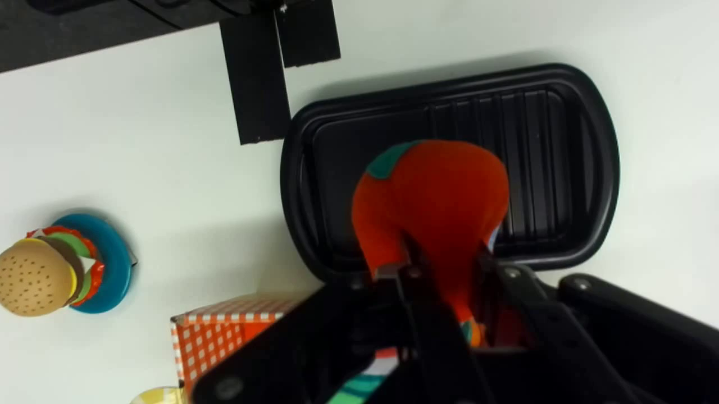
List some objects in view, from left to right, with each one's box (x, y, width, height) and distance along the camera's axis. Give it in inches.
1. yellow round object: [0, 238, 77, 78], 13.4 in
2. toy hamburger: [0, 214, 131, 102], 14.6 in
3. blue round plate: [53, 214, 78, 100], 15.4 in
4. red checkered box: [171, 294, 136, 109], 12.3 in
5. black tray: [281, 65, 339, 217], 12.9 in

